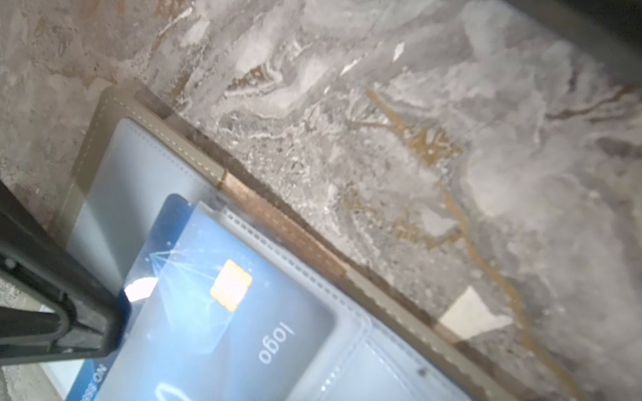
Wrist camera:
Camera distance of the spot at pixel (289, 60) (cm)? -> The depth is 10.9 cm.
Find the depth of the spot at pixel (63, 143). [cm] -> Around 14.0 cm.
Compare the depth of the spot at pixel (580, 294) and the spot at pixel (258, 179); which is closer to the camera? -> The spot at pixel (580, 294) is nearer.
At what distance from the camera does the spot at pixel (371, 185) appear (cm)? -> Its depth is about 9.7 cm.
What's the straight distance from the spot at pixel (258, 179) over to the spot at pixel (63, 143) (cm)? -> Approximately 9.4 cm.
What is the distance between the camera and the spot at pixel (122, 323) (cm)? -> It's 9.9 cm away.
